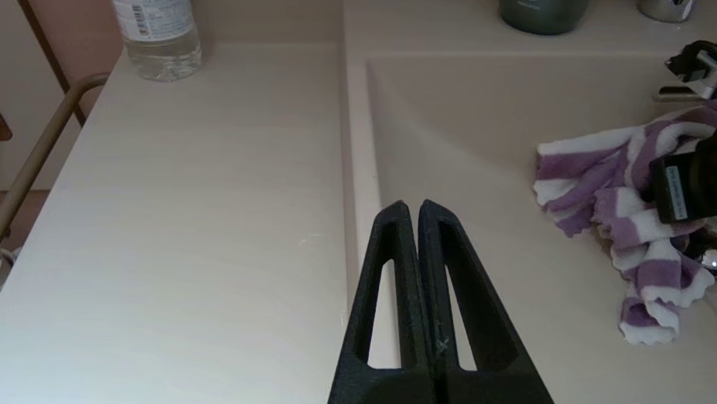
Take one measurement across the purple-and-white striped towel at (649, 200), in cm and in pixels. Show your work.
Actual size ~ 16.2 cm
Edges: (631, 128), (679, 320)
Apparent size = sqrt((679 - 631)**2 + (320 - 128)**2) = 198 px
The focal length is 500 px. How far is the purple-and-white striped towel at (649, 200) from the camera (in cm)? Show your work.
Depth = focal length * actual size / apparent size = 500 * 16.2 / 198 = 40.9 cm
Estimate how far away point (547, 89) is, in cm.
44.1
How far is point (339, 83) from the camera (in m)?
0.442
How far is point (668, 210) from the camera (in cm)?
35.8
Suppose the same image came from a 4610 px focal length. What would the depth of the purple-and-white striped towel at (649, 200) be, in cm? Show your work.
Depth = focal length * actual size / apparent size = 4610 * 16.2 / 198 = 377.2 cm
